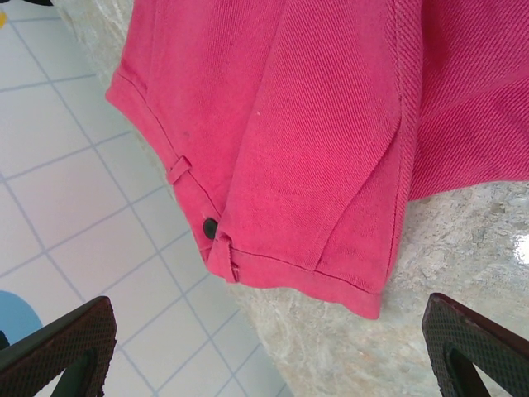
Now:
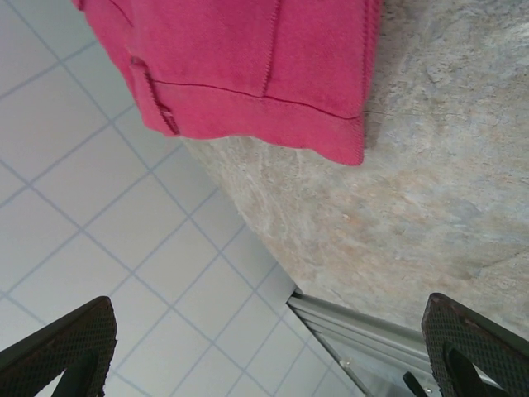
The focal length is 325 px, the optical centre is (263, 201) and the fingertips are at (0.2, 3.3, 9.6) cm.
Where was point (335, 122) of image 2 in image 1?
[364, 294]
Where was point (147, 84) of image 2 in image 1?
[228, 251]
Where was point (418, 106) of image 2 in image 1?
[416, 287]
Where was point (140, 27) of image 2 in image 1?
[236, 221]
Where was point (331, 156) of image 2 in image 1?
[356, 311]
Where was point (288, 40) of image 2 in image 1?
[336, 244]
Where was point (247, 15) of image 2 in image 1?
[313, 229]
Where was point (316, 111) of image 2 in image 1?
[350, 285]
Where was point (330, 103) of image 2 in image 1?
[361, 282]
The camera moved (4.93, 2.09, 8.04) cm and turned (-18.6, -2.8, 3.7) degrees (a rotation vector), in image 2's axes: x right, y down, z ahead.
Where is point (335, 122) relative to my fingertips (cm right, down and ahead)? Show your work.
Same point in image 1: (364, 294)
Lens distortion: small
With the camera's turn undone = (364, 294) rotated by (18.6, 2.8, -3.7) degrees = (380, 180)
Parallax in y = 180 - 122 = 58 px
Pixels from centre = 180 - 201 = -21 px
Depth = (focal length * move down - pixels from centre * move ahead) / parallax = (325 * 2.09 - (-21) * 8.04) / 58 = (679.25 - (-168.84)) / 58 = 848.09 / 58 = 14.6 cm
Right of the camera = (x - centre x) * depth / focal length = (335 - 263) * 14.6 / 325 = 3.2 cm
Down from the camera = (y - centre y) * depth / focal length = (122 - 201) * 14.6 / 325 = -3.5 cm
From the fingertips = (right, down, depth) - fingertips = (3.2, -3.5, 14.6) - (0.2, 3.3, 9.6) = (3.0, -6.8, 5.0) cm
Would closing now pinch that exact spot? no
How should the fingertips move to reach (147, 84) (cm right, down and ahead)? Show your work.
Same point in image 1: (228, 251)
Lens distortion: small
With the camera's turn undone = (228, 251) rotated by (18.6, 2.8, -3.7) degrees = (244, 146)
Parallax in x = 244 - 147 = 97 px
Pixels from centre = 244 - 263 = -19 px
Depth = (focal length * move right - pixels from centre * move ahead) / parallax = (325 * 4.93 - (-19) * 8.04) / 97 = (1602.25 - (-152.76)) / 97 = 1755.01 / 97 = 18.1 cm
Right of the camera = (x - centre x) * depth / focal length = (147 - 263) * 18.1 / 325 = -6.5 cm
Down from the camera = (y - centre y) * depth / focal length = (84 - 201) * 18.1 / 325 = -6.5 cm
From the fingertips = (right, down, depth) - fingertips = (-6.5, -6.5, 18.1) - (0.2, 3.3, 9.6) = (-6.7, -9.8, 8.5) cm
Would closing now pinch that exact spot? no
